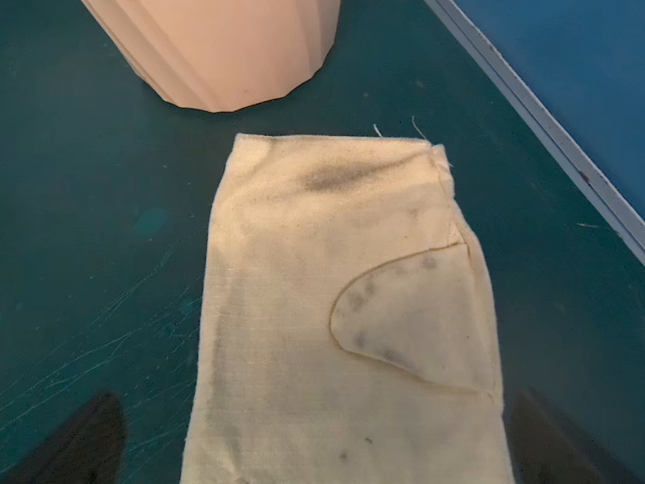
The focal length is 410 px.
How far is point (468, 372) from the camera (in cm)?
18.7
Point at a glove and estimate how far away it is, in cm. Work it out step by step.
Location: (333, 286)
Edge pixels: (198, 354), (499, 354)
Size in pixels = 499 − 198 = 301 px
True size ≈ 14.2 cm
Distance from the camera = focal length × true size / size in pixels = 410 × 14.2 / 301 = 19.3 cm
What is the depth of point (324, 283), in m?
0.208
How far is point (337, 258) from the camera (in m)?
0.213
